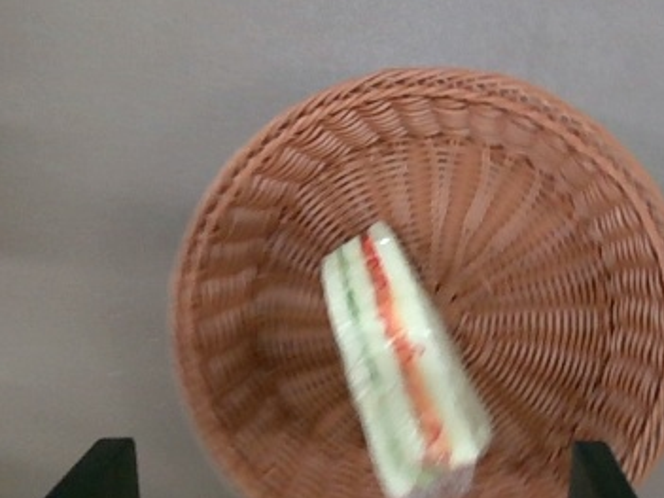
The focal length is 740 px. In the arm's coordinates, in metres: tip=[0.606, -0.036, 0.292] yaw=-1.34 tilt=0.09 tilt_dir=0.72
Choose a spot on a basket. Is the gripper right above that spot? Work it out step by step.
Basket: pixel (541, 235)
Where the gripper would land: (407, 274)
Error right in the picture ≈ 0.079 m
Error up in the picture ≈ 0.015 m
Picture right, in the arm's axes = (cos(yaw), sin(yaw)) = (cos(-1.34), sin(-1.34)) = (0.229, -0.973)
Picture up, in the arm's axes = (-sin(yaw), cos(yaw)) = (0.973, 0.229)
Move = error right * picture right + error up * picture up = 0.079 * (0.229, -0.973) + 0.015 * (0.973, 0.229) = (0.033, -0.073) m
Goal = tip + move = (0.606, -0.036) + (0.033, -0.073) = (0.639, -0.109) m
Distance to move = sqrt(0.033^2 + (-0.073)^2) = 0.080 m
Lined up (within 0.02 m)? 0.080 >= 0.02, so no
